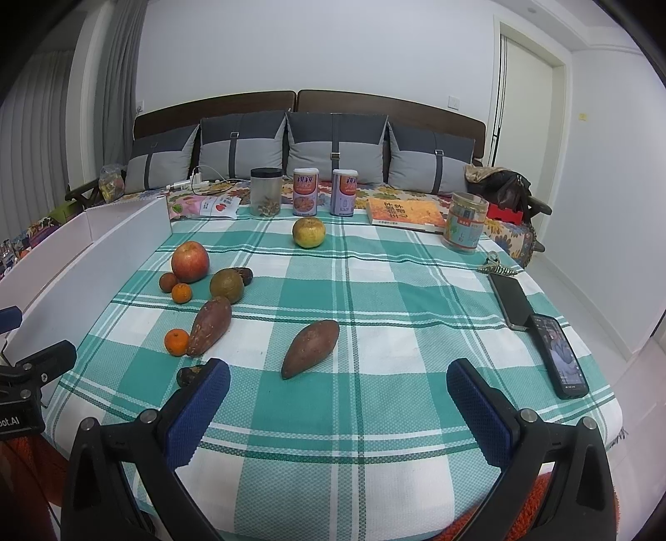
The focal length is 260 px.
range to the point at column 452, row 141 (cm) = 126.6
range to the point at column 317, row 433 (cm) = 19.8
range to the point at column 530, row 172 (cm) = 164.7
